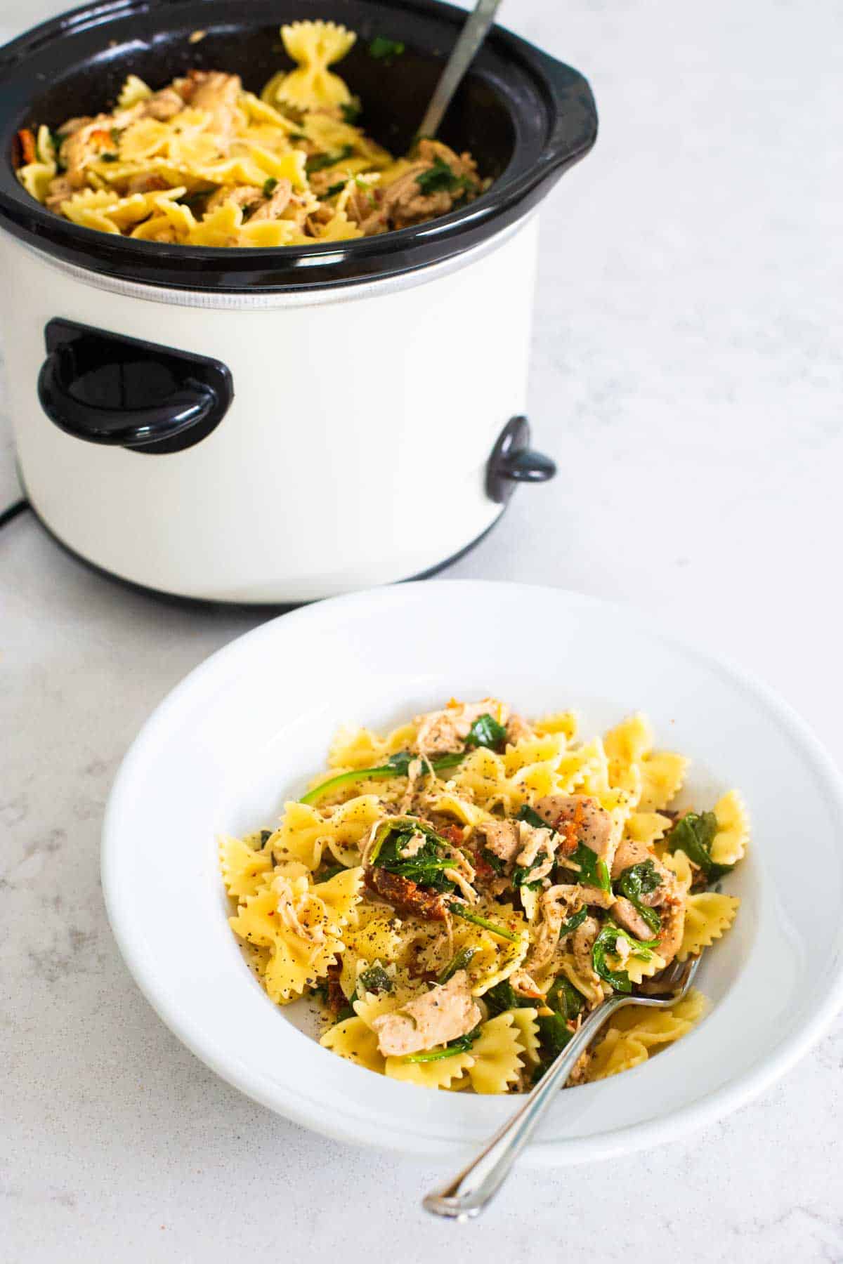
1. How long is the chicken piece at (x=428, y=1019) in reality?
38 mm
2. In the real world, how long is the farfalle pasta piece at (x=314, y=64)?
43 mm
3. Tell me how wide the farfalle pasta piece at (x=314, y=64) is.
30 mm
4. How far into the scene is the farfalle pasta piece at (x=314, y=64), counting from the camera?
1009 mm
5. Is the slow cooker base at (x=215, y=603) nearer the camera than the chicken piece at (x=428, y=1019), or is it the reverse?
the chicken piece
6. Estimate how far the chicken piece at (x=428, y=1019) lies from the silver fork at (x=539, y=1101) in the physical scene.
61 mm
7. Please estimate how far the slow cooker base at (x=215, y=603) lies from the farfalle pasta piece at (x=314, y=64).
280 mm
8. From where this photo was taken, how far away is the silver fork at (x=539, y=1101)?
698 mm
